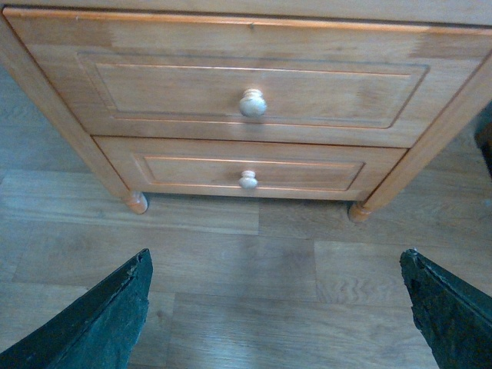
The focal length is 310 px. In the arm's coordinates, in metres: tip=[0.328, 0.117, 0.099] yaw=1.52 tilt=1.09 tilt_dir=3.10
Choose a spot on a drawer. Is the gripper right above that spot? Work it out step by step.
Drawer: pixel (177, 92)
Going straight down, the gripper lands at: (254, 356)
Error right in the image ≈ -0.075 m
Error up in the image ≈ 0.195 m
Image right, in the arm's axes = (cos(yaw), sin(yaw)) = (cos(1.52), sin(1.52)) = (0.051, 0.999)
Image up, in the arm's axes = (-sin(yaw), cos(yaw)) = (-0.999, 0.051)
Move = error right × image right + error up × image up = -0.075 × (0.051, 0.999) + 0.195 × (-0.999, 0.051) = (-0.199, -0.065) m
New position = tip + move = (0.328, 0.117) + (-0.199, -0.065) = (0.129, 0.052) m
Distance to move = √((-0.199)² + (-0.065)²) = 0.209 m
Lined up (within 0.02 m)? 0.209 ≥ 0.02, so no
